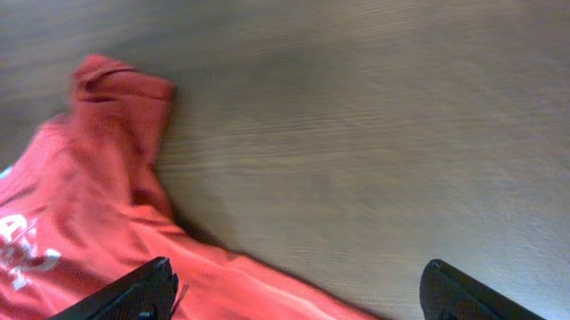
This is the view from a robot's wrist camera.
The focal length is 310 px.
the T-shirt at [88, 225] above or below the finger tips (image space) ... above
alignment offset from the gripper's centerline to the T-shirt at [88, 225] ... 20.1 centimetres to the left; 10.4 centimetres down
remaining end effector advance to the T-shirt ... 16.4 centimetres
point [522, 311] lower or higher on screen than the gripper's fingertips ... lower
